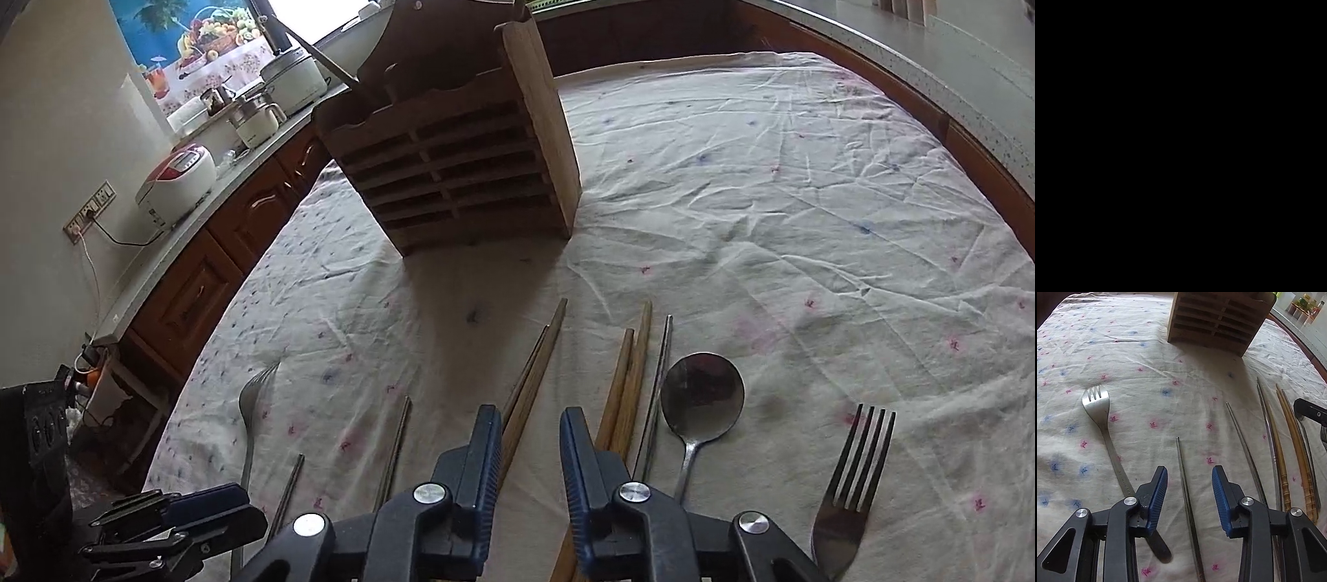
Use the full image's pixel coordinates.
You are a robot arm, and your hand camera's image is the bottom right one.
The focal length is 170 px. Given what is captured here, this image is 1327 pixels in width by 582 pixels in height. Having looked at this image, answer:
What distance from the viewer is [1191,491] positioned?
0.14 meters

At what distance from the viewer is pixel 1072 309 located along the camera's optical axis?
24.8 centimetres

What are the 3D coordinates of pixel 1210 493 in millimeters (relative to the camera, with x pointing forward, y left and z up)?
(142, -25, -51)

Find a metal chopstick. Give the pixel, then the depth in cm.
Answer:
(1185, 488), 13.9 cm

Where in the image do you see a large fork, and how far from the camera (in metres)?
(1101, 424), 0.141 metres

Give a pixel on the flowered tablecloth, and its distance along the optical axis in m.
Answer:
(1131, 340), 0.216 m

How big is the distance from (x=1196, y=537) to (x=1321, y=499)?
193 millimetres

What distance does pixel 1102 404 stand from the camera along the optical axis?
14.3 cm

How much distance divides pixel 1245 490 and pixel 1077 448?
0.16 m

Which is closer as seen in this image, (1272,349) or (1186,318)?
(1186,318)

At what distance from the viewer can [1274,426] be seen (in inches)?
7.79

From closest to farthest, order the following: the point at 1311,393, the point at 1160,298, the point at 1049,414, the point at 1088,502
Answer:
the point at 1088,502 → the point at 1049,414 → the point at 1311,393 → the point at 1160,298

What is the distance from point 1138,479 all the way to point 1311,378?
1.552 ft

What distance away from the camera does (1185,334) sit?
22.6 centimetres

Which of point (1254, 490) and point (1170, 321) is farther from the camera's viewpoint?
point (1170, 321)

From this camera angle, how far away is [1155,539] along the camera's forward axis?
4.48 inches

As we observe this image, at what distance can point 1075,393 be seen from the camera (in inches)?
6.06

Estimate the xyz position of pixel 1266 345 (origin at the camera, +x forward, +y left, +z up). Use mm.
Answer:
(336, -213, 229)

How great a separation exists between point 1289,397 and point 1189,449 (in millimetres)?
222

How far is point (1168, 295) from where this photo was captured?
0.36m
